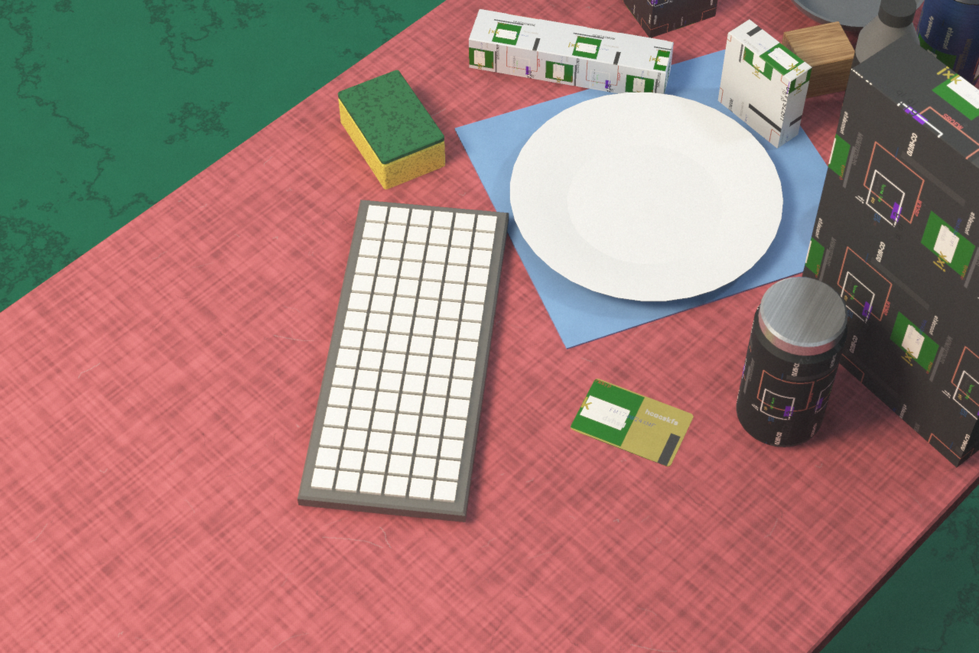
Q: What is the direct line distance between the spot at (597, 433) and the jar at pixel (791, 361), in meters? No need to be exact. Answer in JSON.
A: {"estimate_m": 0.2}
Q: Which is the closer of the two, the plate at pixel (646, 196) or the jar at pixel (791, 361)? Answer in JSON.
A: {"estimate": "jar"}
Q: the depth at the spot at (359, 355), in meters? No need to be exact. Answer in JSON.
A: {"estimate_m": 1.4}
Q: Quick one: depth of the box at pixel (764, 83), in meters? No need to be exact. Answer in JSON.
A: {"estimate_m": 1.5}
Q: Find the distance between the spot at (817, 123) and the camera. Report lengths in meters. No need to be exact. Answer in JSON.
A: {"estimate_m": 1.6}
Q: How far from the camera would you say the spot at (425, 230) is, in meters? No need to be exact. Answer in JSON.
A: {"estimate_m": 1.5}
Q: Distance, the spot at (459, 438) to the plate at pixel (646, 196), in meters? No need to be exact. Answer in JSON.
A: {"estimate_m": 0.3}
